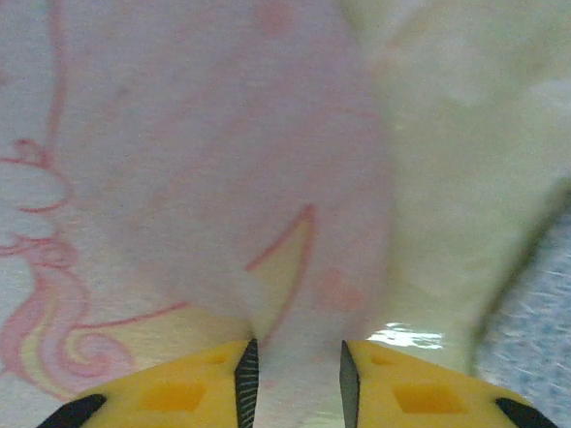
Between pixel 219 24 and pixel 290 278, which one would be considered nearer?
pixel 219 24

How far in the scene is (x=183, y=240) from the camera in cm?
8.4

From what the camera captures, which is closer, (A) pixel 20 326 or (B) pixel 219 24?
(B) pixel 219 24

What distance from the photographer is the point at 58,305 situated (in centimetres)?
9.0

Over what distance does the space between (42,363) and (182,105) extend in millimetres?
75

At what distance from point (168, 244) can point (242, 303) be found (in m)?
0.022

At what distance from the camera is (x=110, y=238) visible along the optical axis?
84 millimetres

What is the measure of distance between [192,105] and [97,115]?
1.9 centimetres

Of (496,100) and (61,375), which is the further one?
(61,375)

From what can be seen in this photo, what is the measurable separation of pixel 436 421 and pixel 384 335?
3.8cm

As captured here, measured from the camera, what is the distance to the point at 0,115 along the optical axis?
0.241 ft

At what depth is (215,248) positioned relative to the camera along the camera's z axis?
85mm

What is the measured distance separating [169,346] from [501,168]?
0.287 ft

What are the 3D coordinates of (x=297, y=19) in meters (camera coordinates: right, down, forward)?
(0.002, -0.035, 0.068)

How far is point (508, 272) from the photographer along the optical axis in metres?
0.089

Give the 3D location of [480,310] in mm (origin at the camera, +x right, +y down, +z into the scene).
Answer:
(49, 24, 93)

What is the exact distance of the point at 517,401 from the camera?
60 millimetres

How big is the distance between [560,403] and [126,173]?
0.126 meters

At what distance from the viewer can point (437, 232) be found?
84 millimetres

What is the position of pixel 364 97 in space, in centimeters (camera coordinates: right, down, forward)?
(1.5, -2.2, 7.3)

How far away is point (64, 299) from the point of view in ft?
0.294
